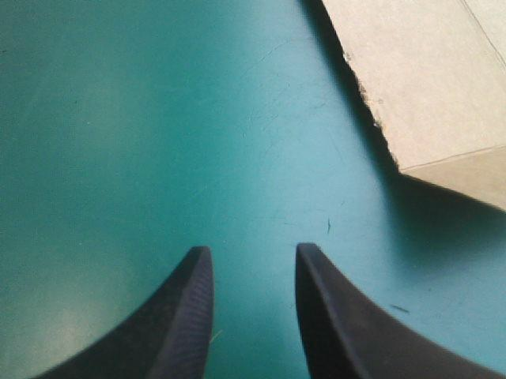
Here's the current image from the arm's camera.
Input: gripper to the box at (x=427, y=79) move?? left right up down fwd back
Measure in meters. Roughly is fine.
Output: right: 0.10 m, up: 0.04 m, forward: 0.14 m
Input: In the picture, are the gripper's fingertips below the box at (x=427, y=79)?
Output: yes
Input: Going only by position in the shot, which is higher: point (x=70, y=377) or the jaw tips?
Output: the jaw tips
